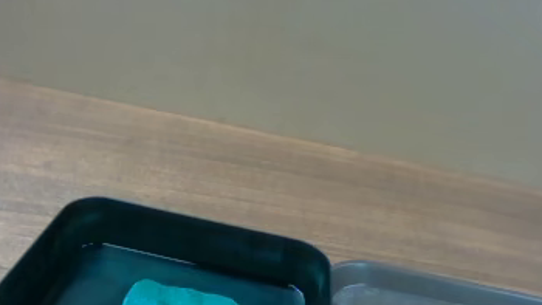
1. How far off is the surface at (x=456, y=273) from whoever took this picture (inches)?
Around 17.2 in.
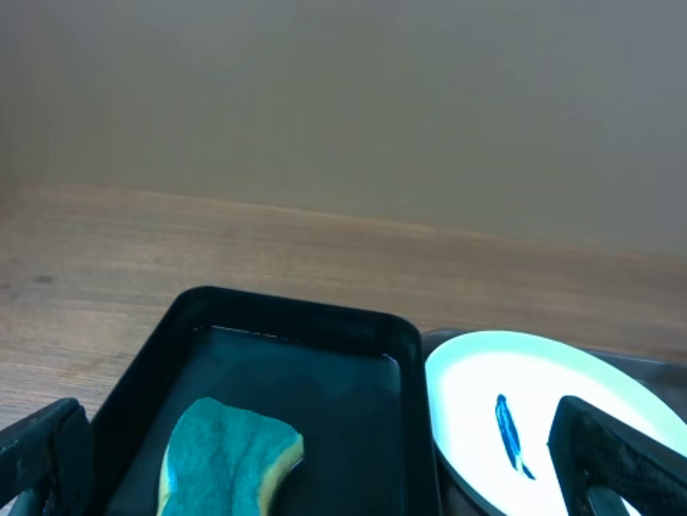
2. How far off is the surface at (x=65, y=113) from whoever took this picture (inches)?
Around 21.9 in.
